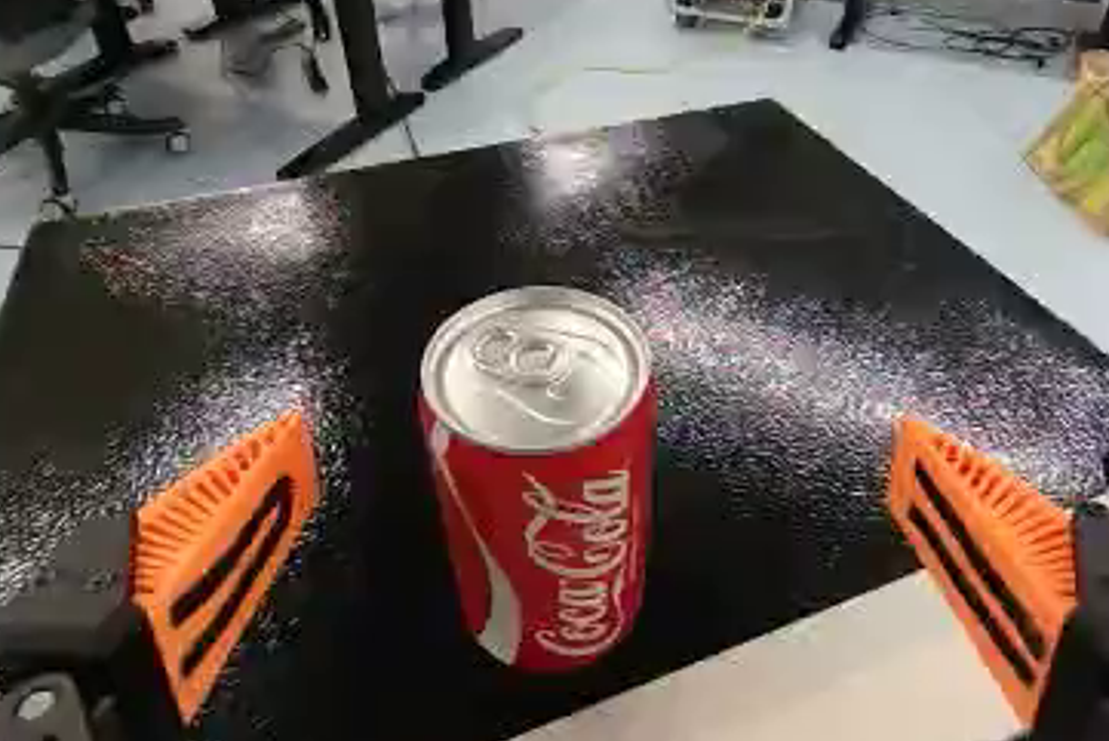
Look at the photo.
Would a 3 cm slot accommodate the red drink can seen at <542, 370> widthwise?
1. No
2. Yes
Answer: 1.
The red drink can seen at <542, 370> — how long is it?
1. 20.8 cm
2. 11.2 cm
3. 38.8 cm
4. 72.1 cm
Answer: 2.
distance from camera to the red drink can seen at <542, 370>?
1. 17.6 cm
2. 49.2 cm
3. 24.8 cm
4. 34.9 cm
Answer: 1.
